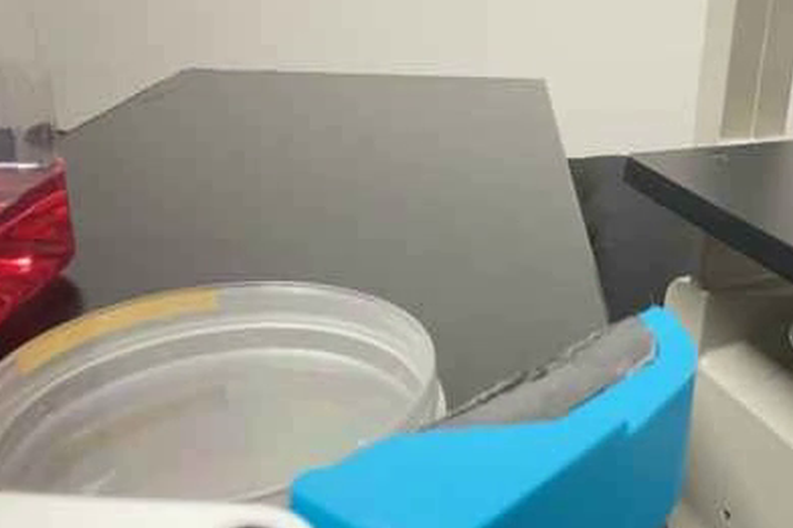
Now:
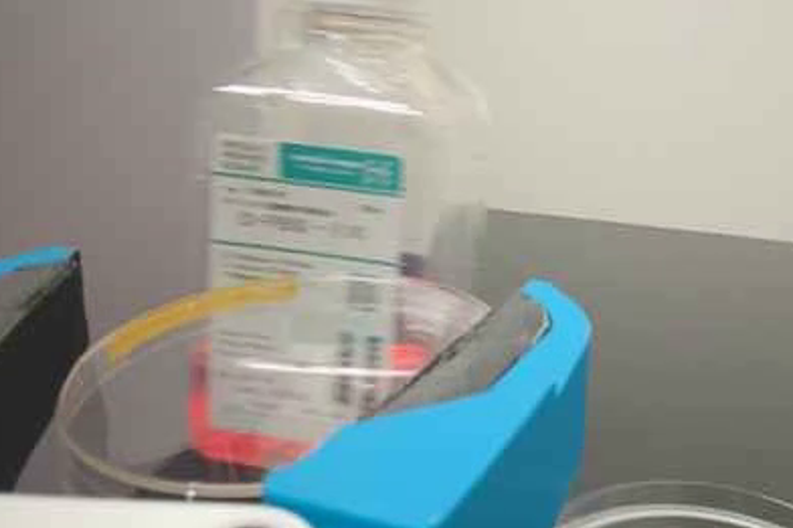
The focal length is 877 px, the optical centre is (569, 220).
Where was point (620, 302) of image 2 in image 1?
[314, 149]
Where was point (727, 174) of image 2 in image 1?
[494, 24]
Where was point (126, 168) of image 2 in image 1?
out of view
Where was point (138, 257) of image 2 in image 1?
out of view
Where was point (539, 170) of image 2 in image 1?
[290, 34]
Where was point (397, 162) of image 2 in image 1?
out of view
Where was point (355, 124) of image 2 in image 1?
out of view
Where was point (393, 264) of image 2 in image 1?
out of view
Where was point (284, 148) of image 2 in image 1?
out of view
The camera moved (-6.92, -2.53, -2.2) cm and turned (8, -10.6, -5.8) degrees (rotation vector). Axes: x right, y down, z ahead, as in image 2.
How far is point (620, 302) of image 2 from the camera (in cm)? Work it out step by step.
Match in image 1: (314, 149)
Lens distortion: small
With the camera's turn undone = (314, 149) rotated by (-8, 10.6, 5.8) degrees = (485, 256)
Parallax in x = 485 − 620 = -135 px
Pixels from centre = 485 − 569 = -84 px
Depth = (focal length × move right − pixels from centre × move ahead) / parallax = (877 × (-6.92) − (-84) × (-2.2)) / (-135) = (-6068.84 − 184.8) / (-135) = -6253.64 / (-135) = 46.3 cm
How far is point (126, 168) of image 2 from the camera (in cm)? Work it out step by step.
Match in image 1: out of view, so can't triangulate
Estimated depth ≈ 32.6 cm
